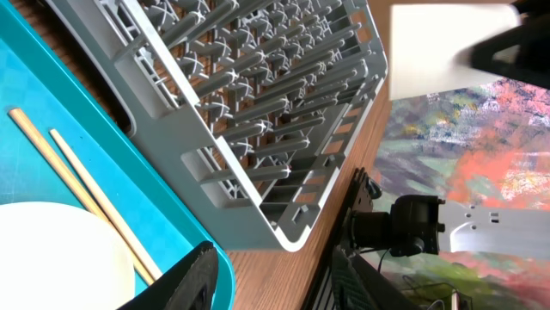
Given the wrist camera frame, should the end effector be moved up or down to point directly at the teal tray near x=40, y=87?
up

If the hand keeps moving straight where it points, how far until the fingertips are level with the teal tray in metres?
approx. 0.141 m

How far apart sideways are the gripper tips and the teal tray, and in what direction in metres?
0.179 m to the left

